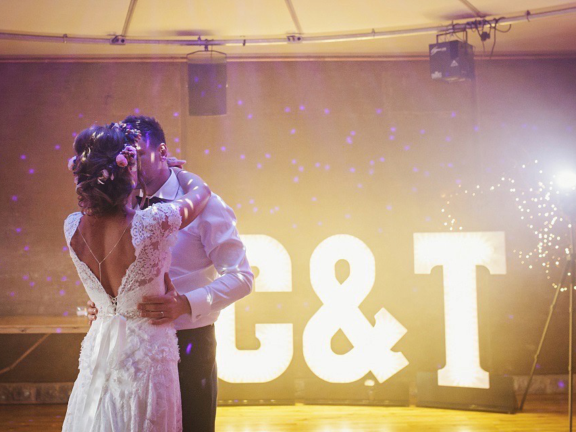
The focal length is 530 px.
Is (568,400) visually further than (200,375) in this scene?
Yes

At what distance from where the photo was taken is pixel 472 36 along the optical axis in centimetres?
452

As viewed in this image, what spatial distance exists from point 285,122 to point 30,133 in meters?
2.31

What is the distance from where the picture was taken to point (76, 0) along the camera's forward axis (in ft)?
11.8

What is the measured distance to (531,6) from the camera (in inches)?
151

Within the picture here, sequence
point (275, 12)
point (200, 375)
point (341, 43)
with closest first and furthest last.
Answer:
point (200, 375)
point (275, 12)
point (341, 43)

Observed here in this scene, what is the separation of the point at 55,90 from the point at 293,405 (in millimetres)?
3506

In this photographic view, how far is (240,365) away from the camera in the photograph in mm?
4406

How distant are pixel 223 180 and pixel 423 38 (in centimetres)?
214

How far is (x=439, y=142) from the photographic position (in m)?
4.94

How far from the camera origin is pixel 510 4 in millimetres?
3790

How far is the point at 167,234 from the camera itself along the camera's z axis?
5.50ft

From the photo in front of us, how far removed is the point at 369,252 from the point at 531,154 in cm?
187

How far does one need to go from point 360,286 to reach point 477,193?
146 centimetres

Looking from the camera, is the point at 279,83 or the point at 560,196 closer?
the point at 560,196

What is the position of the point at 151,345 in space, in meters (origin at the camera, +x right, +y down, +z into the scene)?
(-0.42, 0.40, 1.65)

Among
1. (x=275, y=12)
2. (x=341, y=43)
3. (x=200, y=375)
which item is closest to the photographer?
(x=200, y=375)

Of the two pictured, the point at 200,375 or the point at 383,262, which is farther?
the point at 383,262

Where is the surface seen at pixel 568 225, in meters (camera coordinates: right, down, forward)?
(2.45, 0.08, 4.65)

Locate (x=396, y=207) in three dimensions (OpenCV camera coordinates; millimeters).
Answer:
(1003, -78, 4913)

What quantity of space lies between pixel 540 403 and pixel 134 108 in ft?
14.4

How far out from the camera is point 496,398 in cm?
428

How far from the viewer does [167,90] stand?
4880mm
